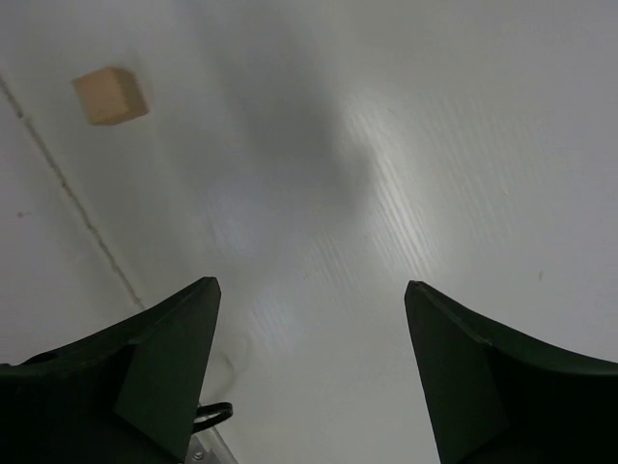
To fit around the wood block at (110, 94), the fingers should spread 4cm.
